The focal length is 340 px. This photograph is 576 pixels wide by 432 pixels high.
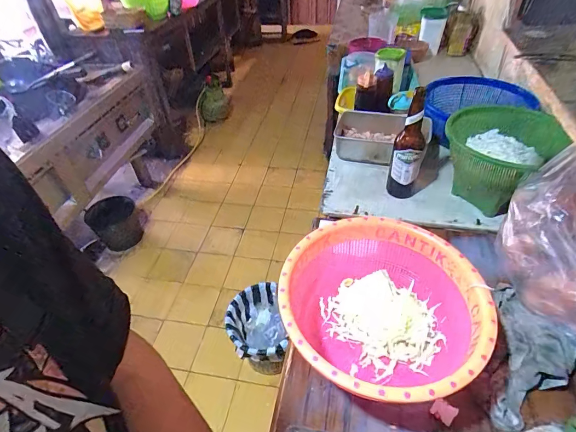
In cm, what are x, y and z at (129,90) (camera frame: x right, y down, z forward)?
(-80.5, -63.5, 174.0)

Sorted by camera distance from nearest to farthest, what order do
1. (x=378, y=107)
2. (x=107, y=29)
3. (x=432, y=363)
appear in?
(x=432, y=363), (x=378, y=107), (x=107, y=29)

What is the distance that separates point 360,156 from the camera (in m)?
1.014

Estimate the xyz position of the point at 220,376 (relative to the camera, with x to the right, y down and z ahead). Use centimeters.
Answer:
(-25.6, 60.8, 129.7)

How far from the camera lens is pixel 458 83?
111.6 centimetres

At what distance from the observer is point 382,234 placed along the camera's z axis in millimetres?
651

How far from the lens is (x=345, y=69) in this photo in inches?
55.64

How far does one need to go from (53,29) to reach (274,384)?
2.032 meters

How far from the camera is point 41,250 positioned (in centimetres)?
24.5

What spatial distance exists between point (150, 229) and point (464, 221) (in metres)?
1.711

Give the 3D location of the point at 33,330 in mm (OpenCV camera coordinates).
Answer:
(-166, 74, 224)

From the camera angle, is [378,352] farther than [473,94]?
No

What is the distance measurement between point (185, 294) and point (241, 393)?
0.509m

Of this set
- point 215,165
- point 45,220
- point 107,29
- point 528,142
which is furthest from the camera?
point 215,165

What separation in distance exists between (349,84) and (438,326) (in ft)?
3.168

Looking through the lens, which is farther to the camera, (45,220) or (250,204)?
(250,204)

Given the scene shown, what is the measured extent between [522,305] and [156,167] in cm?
207.8

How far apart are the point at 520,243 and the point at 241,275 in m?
1.237

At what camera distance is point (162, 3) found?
214.5 centimetres

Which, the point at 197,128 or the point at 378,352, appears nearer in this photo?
the point at 378,352

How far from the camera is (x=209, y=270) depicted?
1671 millimetres

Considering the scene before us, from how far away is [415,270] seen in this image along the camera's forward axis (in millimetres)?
651

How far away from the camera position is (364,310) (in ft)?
2.183
